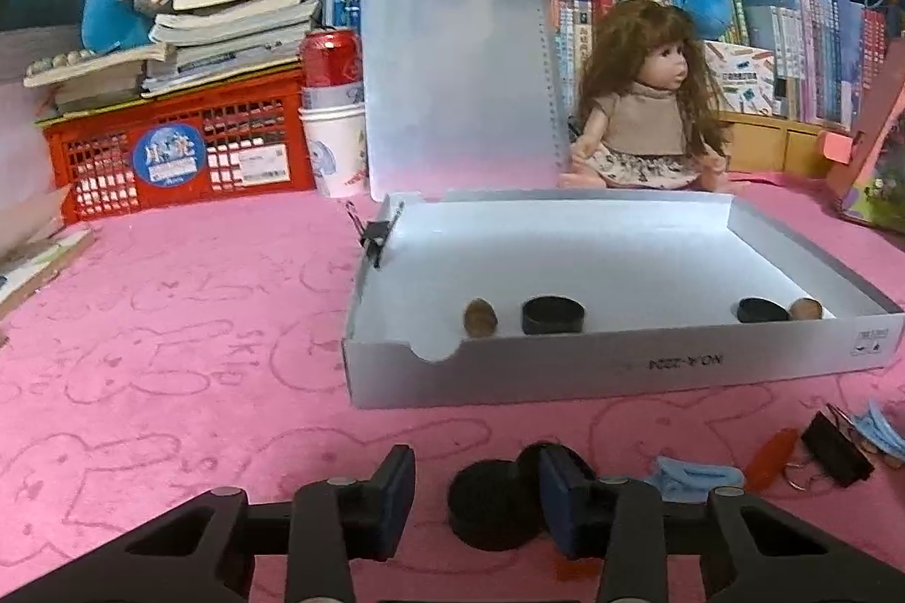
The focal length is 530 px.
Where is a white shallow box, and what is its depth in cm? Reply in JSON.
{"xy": [658, 268], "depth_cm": 35.2}
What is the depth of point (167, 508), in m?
0.169
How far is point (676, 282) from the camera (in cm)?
33.4
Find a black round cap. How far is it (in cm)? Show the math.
Position in the image: (547, 313)
Edge pixels: (522, 315), (584, 315)
Apparent size = 584 − 522 = 62 px
Actual size ≈ 3.3 cm
Distance from the camera = focal length × actual size ÷ apparent size = 530 × 3.3 ÷ 62 = 28.2 cm
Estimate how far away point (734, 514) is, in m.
0.082
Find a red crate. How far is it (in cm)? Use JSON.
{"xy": [251, 111], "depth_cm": 53.5}
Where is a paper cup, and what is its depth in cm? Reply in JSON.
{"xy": [334, 133], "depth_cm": 50.7}
